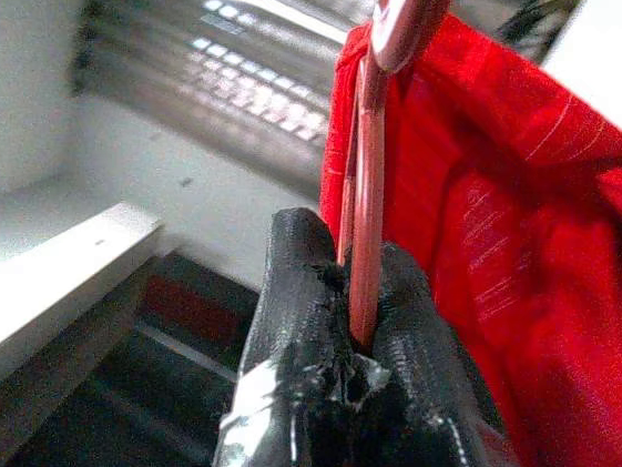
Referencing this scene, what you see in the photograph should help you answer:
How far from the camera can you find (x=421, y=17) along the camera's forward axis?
0.186ft

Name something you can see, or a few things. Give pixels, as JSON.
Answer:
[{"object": "thin pink wire", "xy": [368, 222]}]

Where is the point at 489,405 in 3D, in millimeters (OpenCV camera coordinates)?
(23, 22, 59)

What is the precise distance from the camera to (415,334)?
0.061m

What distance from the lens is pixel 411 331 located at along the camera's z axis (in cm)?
6.2

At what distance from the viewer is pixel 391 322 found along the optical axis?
0.063 metres

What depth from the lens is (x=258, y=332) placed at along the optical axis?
0.063 meters

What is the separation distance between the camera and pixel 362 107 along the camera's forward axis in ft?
0.226

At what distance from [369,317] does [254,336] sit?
0.65 inches

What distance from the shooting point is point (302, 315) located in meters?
0.062

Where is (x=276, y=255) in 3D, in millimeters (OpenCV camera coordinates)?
(-6, 4, 77)

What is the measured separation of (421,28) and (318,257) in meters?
0.038

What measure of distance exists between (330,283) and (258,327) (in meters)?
0.012

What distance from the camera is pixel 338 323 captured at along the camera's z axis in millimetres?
61
